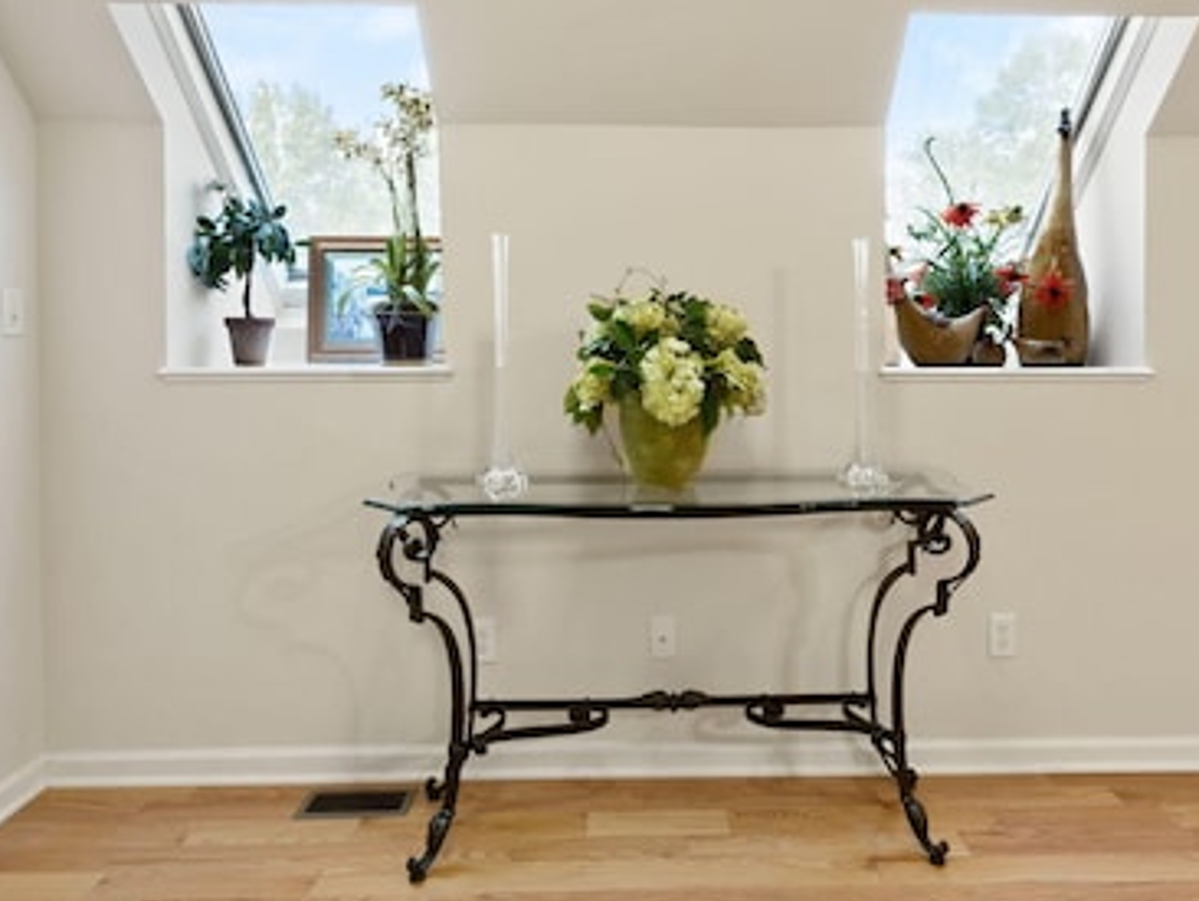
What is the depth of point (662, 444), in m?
2.35
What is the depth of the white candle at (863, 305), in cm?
261.5
